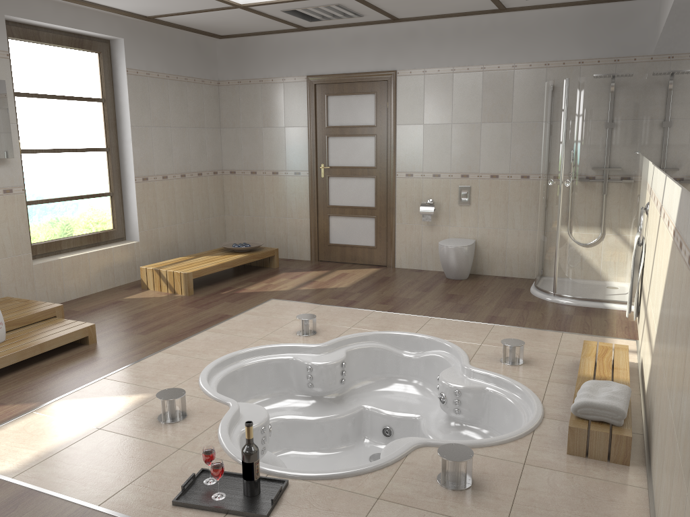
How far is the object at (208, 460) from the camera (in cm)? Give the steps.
Edge pixels: (208, 446), (210, 485)
Actual size ≈ 16.6 cm
Size in pixels = √((210 − 208)² + (485 − 446)²) = 39 px
Focal length ≈ 600 px
Depth = focal length × actual size / size in pixels = 600 × 16.6 / 39 = 255.4 cm
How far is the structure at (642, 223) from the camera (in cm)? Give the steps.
Edge pixels: (646, 202), (640, 246)
Actual size ≈ 32.2 cm
Size in pixels = √((646 − 640)² + (246 − 202)²) = 44 px
Depth = focal length × actual size / size in pixels = 600 × 32.2 / 44 = 439.1 cm
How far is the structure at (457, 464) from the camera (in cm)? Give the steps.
Edge pixels: (456, 443), (456, 490)
Actual size ≈ 19.7 cm
Size in pixels = 490 − 443 = 47 px
Depth = focal length × actual size / size in pixels = 600 × 19.7 / 47 = 251.5 cm
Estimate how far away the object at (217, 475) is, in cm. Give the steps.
Edge pixels: (216, 459), (218, 501)
Actual size ≈ 16.9 cm
Size in pixels = √((218 − 216)² + (501 − 459)²) = 42 px
Depth = focal length × actual size / size in pixels = 600 × 16.9 / 42 = 241.4 cm
